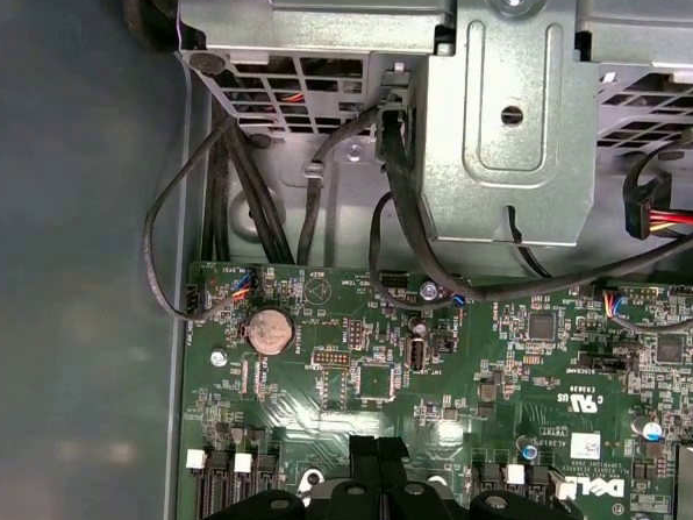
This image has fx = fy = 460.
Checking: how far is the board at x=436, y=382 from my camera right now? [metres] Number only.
0.209
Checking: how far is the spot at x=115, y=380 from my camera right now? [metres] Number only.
0.157
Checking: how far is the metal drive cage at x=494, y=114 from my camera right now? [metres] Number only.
0.129
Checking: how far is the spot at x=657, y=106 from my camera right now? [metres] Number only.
0.162
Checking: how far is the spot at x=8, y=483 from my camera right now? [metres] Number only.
0.108
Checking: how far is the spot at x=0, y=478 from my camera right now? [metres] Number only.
0.105
